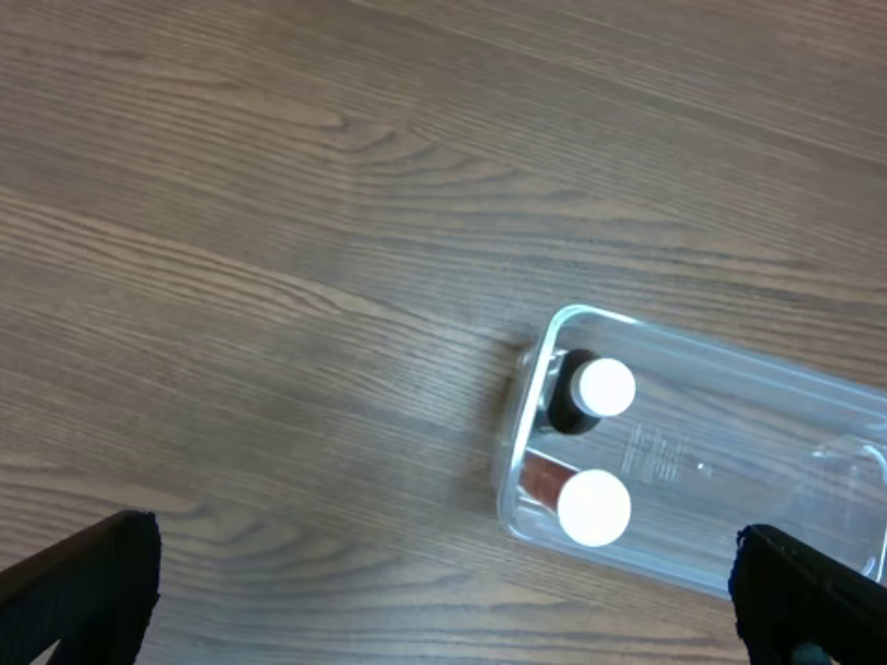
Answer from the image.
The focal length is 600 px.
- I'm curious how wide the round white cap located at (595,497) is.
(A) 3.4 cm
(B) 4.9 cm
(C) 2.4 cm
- A
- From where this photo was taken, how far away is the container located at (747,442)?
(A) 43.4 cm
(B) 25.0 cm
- A
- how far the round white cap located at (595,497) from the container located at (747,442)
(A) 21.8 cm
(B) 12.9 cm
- A
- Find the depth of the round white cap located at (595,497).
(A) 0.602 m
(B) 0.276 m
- B
